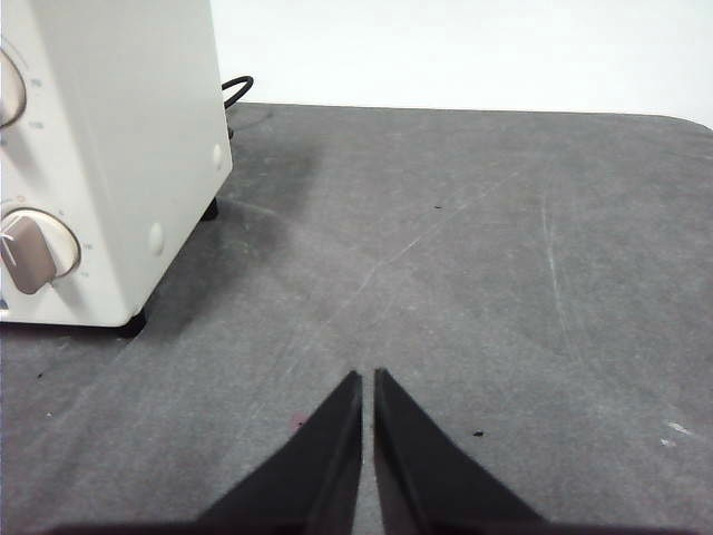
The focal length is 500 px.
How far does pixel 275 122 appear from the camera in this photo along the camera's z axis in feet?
2.02

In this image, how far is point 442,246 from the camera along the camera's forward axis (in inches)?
15.39

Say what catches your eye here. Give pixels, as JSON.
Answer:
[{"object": "black cable", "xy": [238, 93]}]

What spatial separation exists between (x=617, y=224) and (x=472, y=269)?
0.498 ft

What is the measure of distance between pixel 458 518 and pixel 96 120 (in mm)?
224

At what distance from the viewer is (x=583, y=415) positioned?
259 millimetres

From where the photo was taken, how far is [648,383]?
0.911 ft

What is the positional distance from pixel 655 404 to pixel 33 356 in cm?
33.8

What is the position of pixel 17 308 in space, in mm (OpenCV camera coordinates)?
(-180, 22, 260)

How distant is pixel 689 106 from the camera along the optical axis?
662 mm

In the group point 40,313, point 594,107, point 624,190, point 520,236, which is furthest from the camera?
point 594,107

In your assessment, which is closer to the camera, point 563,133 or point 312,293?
point 312,293

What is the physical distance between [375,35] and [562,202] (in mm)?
333

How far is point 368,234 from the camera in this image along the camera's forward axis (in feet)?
1.32

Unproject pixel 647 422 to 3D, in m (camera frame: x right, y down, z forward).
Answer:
(0.143, 0.080, 0.256)

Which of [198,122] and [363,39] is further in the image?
[363,39]

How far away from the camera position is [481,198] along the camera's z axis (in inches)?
18.20

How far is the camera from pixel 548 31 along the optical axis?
2.033ft
